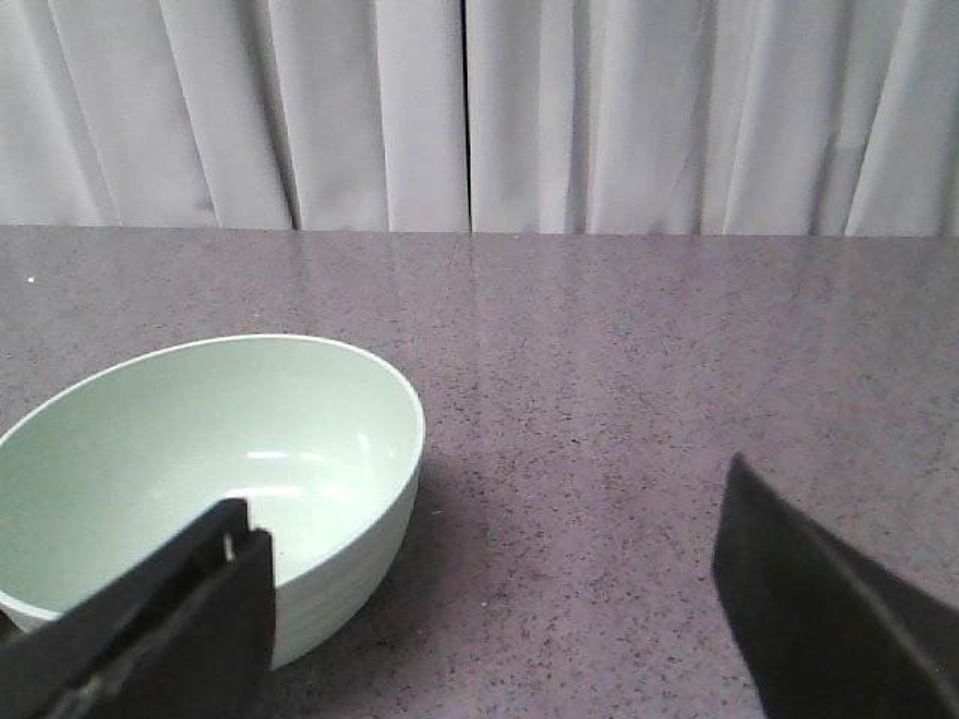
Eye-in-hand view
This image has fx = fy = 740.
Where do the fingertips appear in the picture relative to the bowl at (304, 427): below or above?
below
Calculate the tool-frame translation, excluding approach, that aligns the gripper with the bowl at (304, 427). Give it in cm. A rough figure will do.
10 left; 13 down
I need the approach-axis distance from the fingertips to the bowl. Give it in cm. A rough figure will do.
29
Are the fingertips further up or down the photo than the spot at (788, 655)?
up
